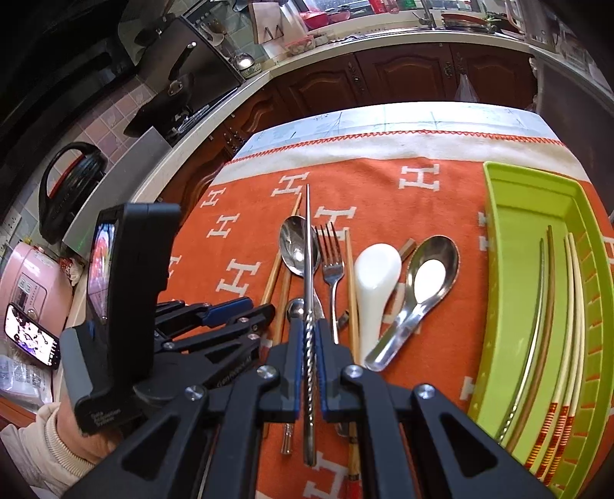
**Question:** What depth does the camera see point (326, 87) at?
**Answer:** Approximately 740 millimetres

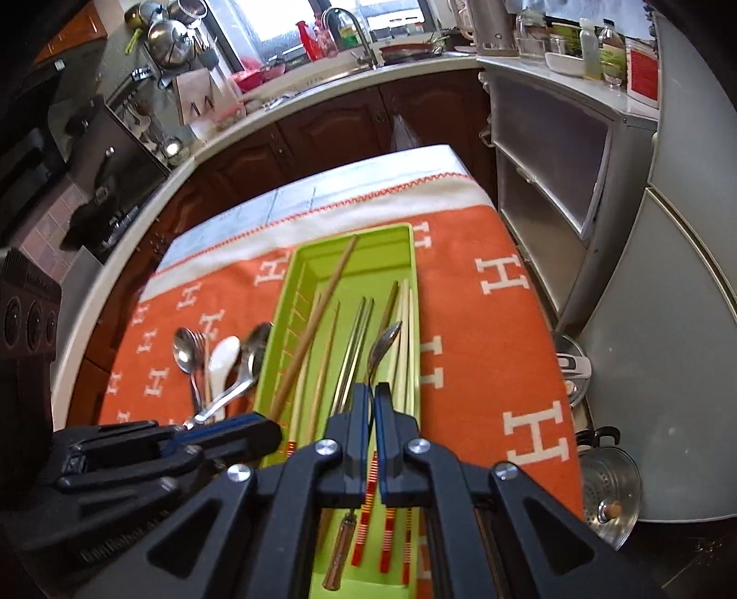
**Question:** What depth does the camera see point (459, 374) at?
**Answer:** Approximately 204 millimetres

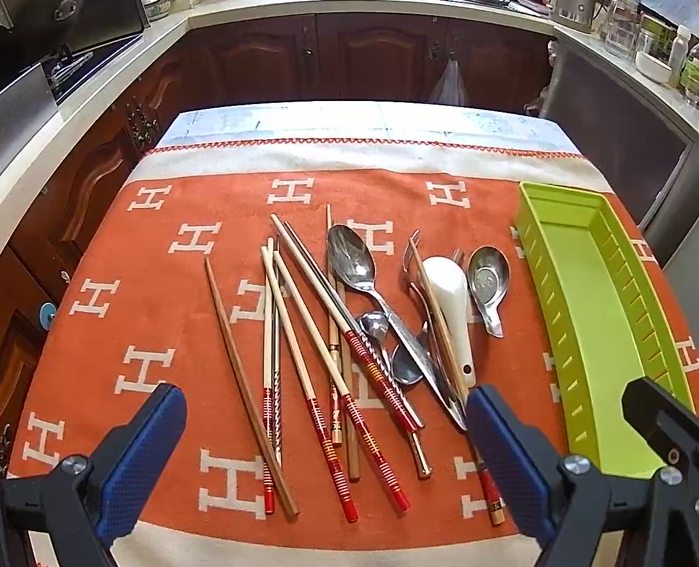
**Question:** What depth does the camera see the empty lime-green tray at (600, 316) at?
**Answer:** Approximately 302 millimetres

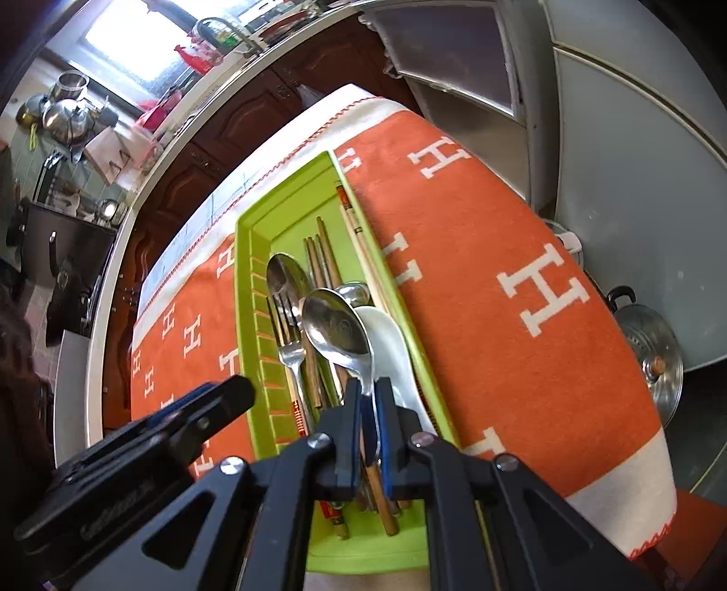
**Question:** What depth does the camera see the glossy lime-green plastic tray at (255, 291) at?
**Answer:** Approximately 223 millimetres

